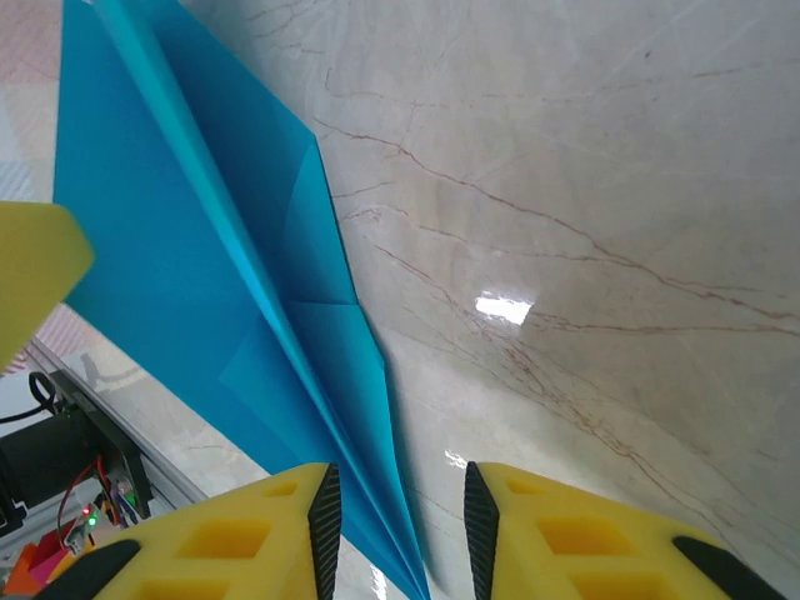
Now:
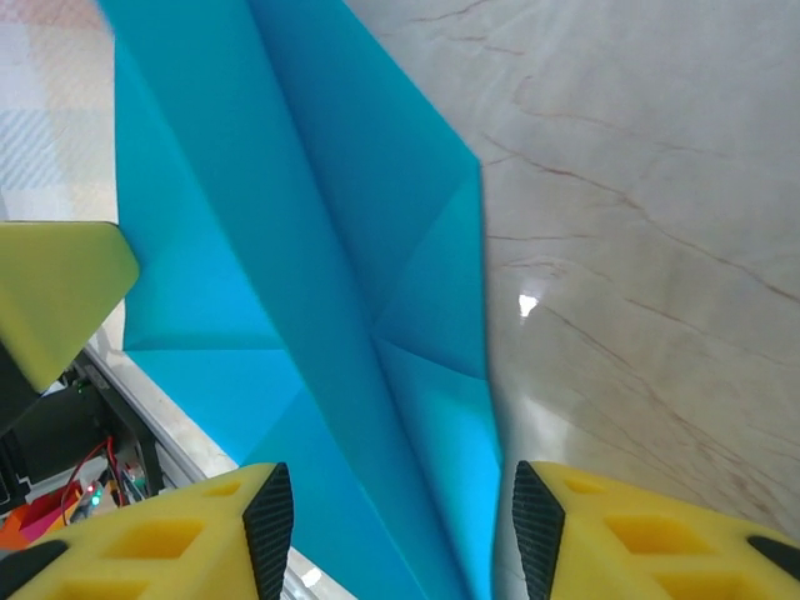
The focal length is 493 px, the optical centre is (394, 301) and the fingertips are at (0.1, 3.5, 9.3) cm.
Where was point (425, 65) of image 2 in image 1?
[268, 70]
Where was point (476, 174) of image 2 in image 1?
[317, 149]
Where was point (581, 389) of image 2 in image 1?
[409, 307]
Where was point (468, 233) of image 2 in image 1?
[320, 196]
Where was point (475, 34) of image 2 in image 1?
[294, 42]
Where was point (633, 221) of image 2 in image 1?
[409, 165]
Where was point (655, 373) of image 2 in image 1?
[447, 280]
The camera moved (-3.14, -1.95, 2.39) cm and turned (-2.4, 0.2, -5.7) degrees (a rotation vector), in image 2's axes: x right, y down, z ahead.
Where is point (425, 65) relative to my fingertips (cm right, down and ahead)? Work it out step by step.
Same point in image 1: (268, 70)
Lens distortion: small
With the camera's turn undone = (268, 70) rotated by (2.4, -0.2, 5.7) degrees = (289, 32)
Disparity in x = 289 - 425 = -136 px
Pixels from centre = 289 - 394 = -105 px
Depth = (focal length * move right - pixels from centre * move ahead) / disparity = (493 * (-3.14) - (-105) * 2.39) / (-136) = (-1548.02 - (-250.95)) / (-136) = -1297.07 / (-136) = 9.5 cm
Right of the camera = (x - centre x) * depth / focal length = (425 - 394) * 9.5 / 493 = 0.6 cm
Down from the camera = (y - centre y) * depth / focal length = (65 - 301) * 9.5 / 493 = -4.5 cm
From the fingertips = (right, down, depth) - fingertips = (0.6, -4.5, 9.5) - (0.1, 3.5, 9.3) = (0.5, -8.0, 0.2) cm
Between the fingers? no
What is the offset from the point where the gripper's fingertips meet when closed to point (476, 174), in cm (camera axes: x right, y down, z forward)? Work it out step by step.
Same point in image 1: (317, 149)
Lens distortion: small
With the camera's turn undone = (317, 149) rotated by (2.4, -0.2, 5.7) degrees = (331, 119)
Disparity in x = 331 - 476 = -145 px
Pixels from centre = 331 - 394 = -63 px
Depth = (focal length * move right - pixels from centre * move ahead) / disparity = (493 * (-3.14) - (-63) * 2.39) / (-145) = (-1548.02 - (-150.57)) / (-145) = -1397.45 / (-145) = 9.6 cm
Right of the camera = (x - centre x) * depth / focal length = (476 - 394) * 9.6 / 493 = 1.6 cm
Down from the camera = (y - centre y) * depth / focal length = (174 - 301) * 9.6 / 493 = -2.5 cm
From the fingertips = (right, down, depth) - fingertips = (1.6, -2.5, 9.6) - (0.1, 3.5, 9.3) = (1.5, -6.0, 0.3) cm
Between the fingers? no
